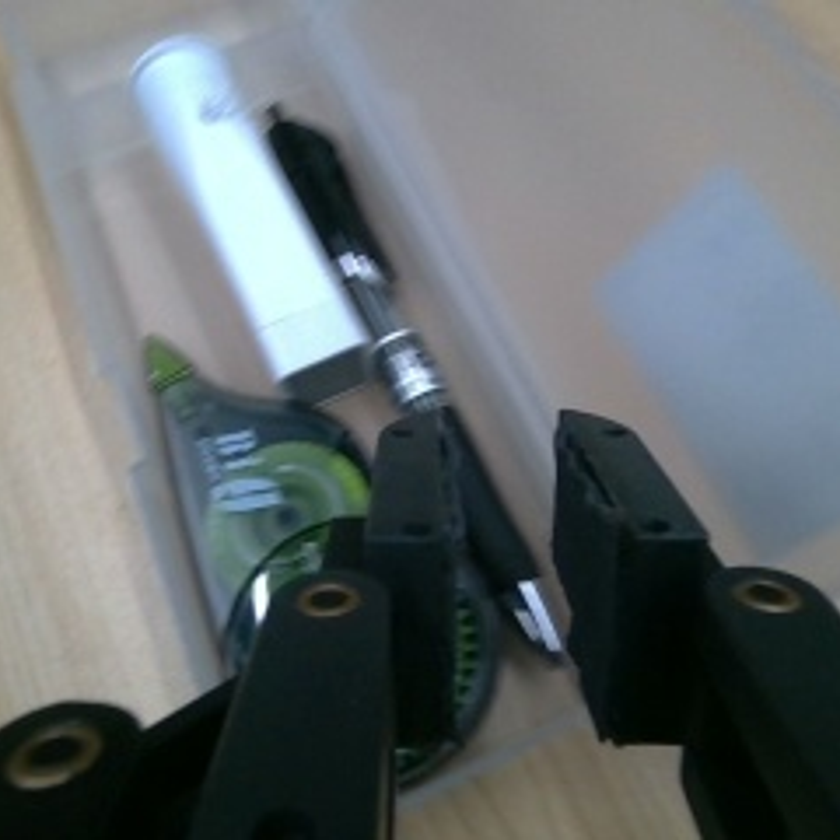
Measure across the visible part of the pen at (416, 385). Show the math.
Actual span ~ 12.8 cm
Edge pixels: (289, 120), (545, 654)
Apparent span = sqrt((545 - 289)**2 + (654 - 120)**2) = 592 px
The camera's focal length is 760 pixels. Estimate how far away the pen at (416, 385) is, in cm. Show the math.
Distance from the camera = focal length * actual span / apparent span = 760 * 12.8 / 592 = 16.4 cm
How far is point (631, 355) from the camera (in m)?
0.170
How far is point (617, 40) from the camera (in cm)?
20.9
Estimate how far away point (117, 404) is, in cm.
16.7
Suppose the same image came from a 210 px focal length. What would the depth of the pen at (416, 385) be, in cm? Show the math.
Distance from the camera = focal length * actual span / apparent span = 210 * 12.8 / 592 = 4.5 cm
